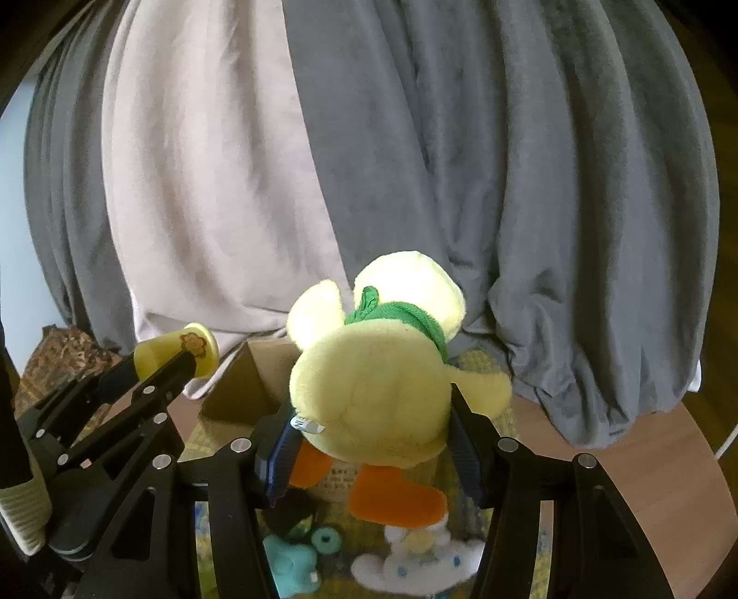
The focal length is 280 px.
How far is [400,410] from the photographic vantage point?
0.305 feet

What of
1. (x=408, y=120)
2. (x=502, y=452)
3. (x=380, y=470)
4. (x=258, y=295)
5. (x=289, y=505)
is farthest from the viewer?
(x=258, y=295)

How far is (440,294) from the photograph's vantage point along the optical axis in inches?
5.33

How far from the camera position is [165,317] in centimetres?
40.1

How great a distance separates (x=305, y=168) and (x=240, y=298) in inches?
9.91

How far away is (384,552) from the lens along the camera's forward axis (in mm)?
233

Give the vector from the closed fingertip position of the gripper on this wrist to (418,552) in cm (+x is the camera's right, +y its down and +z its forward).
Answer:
(4.0, 17.8, 6.1)

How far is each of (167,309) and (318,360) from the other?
0.418 m

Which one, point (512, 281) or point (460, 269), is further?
point (460, 269)

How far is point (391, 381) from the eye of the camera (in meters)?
0.096

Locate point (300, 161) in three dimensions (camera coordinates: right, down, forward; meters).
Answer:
(-0.116, -0.249, 0.397)

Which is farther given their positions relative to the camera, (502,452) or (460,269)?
(460,269)

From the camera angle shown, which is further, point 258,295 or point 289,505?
point 258,295

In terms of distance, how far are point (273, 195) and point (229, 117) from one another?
14.3 cm

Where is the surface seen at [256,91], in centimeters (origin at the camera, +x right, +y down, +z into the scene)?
(-18.3, -35.3, 31.2)

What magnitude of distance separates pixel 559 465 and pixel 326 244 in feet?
1.520

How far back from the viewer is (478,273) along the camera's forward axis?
1.365 ft

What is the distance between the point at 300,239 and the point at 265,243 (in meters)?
0.065

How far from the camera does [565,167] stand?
31.9 centimetres

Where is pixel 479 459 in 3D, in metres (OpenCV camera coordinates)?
(0.030, 0.040, 0.068)

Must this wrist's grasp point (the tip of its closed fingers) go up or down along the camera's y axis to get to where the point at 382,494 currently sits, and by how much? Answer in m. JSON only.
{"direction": "down", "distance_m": 0.034}

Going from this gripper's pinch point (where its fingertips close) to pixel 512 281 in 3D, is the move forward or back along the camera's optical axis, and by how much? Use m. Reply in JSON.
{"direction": "forward", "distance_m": 0.205}

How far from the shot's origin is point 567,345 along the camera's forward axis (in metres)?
0.404

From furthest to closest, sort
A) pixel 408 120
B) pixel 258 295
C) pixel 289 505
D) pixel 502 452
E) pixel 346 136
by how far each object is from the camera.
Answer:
1. pixel 258 295
2. pixel 346 136
3. pixel 408 120
4. pixel 289 505
5. pixel 502 452

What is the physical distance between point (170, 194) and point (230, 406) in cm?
33.6

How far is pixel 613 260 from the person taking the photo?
0.252 m

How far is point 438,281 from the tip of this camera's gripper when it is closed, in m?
0.062
